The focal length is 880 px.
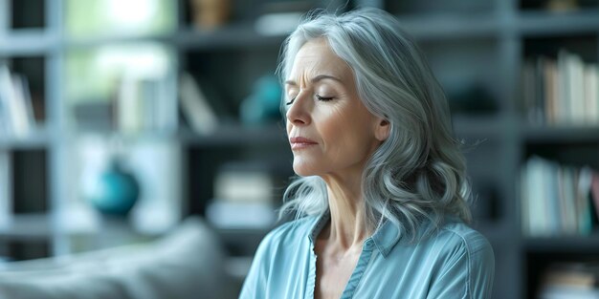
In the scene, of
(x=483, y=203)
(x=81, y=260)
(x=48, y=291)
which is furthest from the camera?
(x=483, y=203)

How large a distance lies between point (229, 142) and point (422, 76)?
7.98 ft

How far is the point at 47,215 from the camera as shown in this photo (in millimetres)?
4199

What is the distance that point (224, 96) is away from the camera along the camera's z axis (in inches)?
158

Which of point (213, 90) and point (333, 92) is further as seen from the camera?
point (213, 90)

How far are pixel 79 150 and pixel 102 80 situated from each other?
0.34 m

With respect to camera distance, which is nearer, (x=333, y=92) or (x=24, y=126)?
(x=333, y=92)

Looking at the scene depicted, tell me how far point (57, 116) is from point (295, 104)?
8.98 ft

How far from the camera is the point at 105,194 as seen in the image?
372cm

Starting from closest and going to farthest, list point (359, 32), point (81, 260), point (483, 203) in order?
point (359, 32) < point (81, 260) < point (483, 203)

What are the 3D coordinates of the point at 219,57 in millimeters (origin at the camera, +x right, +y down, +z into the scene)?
(-366, -421, 4043)

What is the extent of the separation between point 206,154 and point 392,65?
8.92ft

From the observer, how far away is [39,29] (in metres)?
4.26

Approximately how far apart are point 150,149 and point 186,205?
392mm

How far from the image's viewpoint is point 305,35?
1.46 meters

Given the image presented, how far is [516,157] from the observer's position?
3422 millimetres

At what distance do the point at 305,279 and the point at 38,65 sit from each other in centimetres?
316

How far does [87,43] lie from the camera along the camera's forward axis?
3.90 meters

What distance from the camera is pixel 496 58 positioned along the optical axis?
3.71m

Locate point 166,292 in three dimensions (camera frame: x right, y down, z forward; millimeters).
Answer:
(-301, 324, 1992)

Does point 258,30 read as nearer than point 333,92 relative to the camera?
No

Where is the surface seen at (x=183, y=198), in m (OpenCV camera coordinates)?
(-0.51, 0.21, 3.85)

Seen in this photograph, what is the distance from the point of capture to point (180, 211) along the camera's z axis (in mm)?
3836
